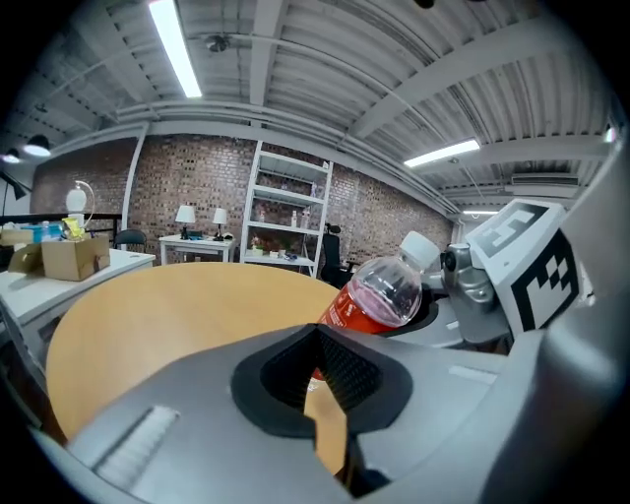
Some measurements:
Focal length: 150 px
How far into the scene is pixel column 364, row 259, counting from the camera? 305.3cm
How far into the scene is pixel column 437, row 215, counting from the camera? 388.0cm
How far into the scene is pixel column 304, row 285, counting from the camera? 72.2cm
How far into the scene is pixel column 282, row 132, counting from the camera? 208.2cm
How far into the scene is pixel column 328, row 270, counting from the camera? 208.6cm
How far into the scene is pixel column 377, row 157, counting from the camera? 235.6cm
